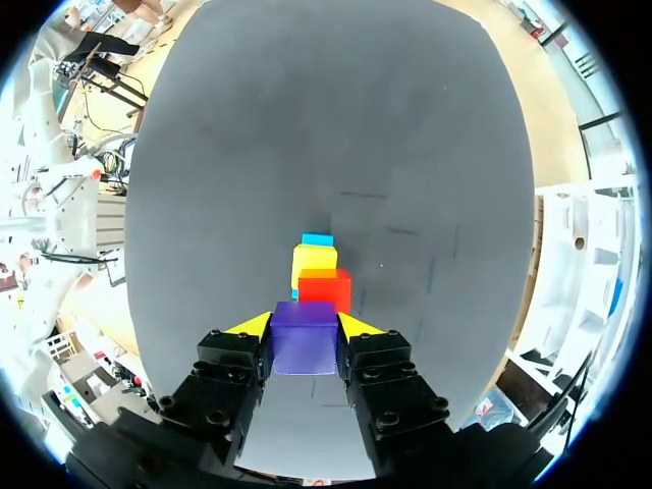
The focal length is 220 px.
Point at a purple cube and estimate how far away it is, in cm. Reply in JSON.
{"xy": [304, 326], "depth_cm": 8.7}
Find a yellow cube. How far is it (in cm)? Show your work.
Pixel: (309, 255)
Endpoints: (292, 266), (336, 266)
Size in the image = 336 - 292 = 44 px
Real size ≈ 3.1 cm
Distance = focal length * real size / size in the image = 220 * 3.1 / 44 = 15.5 cm
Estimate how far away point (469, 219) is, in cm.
22.1
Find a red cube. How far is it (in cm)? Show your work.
Pixel: (329, 285)
Endpoints: (299, 291), (350, 291)
Size in the image = 350 - 299 = 51 px
Real size ≈ 3.0 cm
Distance = focal length * real size / size in the image = 220 * 3.0 / 51 = 12.9 cm
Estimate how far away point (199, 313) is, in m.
0.257
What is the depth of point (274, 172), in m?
0.237
